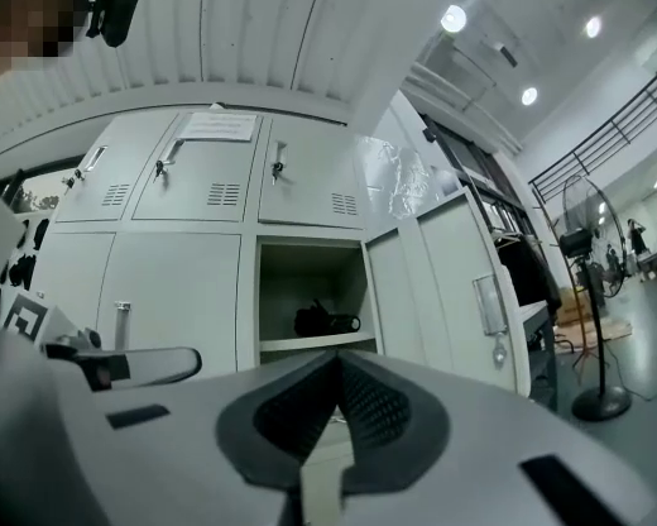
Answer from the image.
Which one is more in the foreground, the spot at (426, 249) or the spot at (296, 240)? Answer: the spot at (426, 249)
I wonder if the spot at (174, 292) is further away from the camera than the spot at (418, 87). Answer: nope
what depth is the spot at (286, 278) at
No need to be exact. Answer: ~77 cm
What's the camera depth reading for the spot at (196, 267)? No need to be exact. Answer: ~32 cm
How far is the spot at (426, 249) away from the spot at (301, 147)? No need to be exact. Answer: ~44 cm
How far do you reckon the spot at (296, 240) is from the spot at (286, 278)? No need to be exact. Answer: ~38 cm
